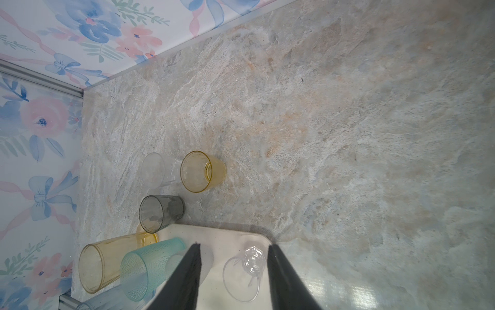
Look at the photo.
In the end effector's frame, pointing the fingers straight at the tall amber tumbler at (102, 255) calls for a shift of 10.3 inches left and 8.8 inches down.
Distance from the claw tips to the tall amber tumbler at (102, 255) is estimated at 14.8 inches.
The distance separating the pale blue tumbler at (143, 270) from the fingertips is 12.2 inches.
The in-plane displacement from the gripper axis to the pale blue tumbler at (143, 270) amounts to 6.7 inches left and 8.9 inches down.
